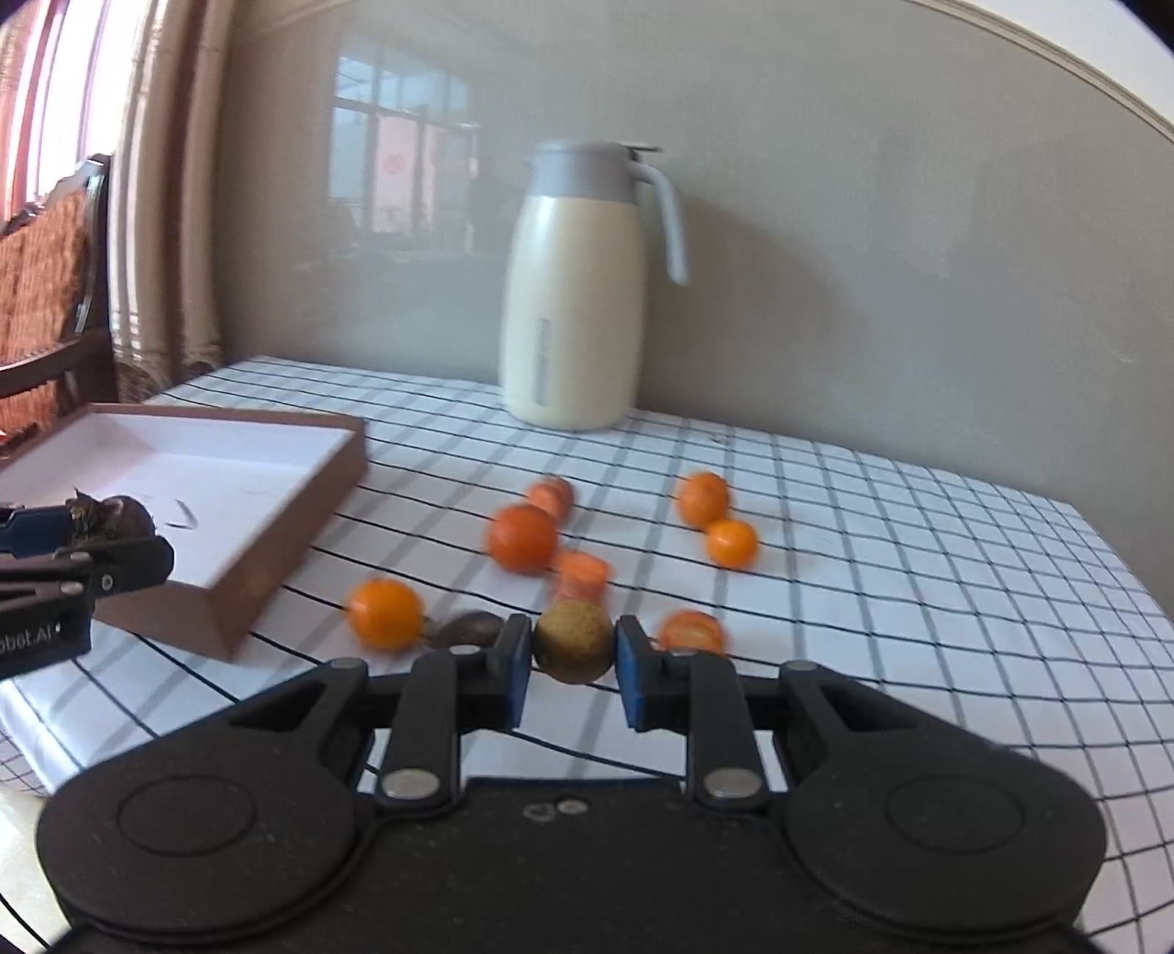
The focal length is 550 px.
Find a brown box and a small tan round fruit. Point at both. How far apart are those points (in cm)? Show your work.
Brown box: at (263, 481), depth ~ 37.8 cm
Small tan round fruit: at (572, 634), depth ~ 12.5 cm
Difference across the image ~ 24.7 cm
Depth difference = 37.8 - 12.5 = 25.3 cm
Straight-line distance = sqrt(difference across the image**2 + depth difference**2) = sqrt(24.7**2 + 25.3**2) = 35.4 cm
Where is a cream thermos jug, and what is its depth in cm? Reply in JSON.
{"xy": [572, 316], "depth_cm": 46.5}
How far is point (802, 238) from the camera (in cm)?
49.1
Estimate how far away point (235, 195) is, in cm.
63.1
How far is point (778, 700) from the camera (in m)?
0.084
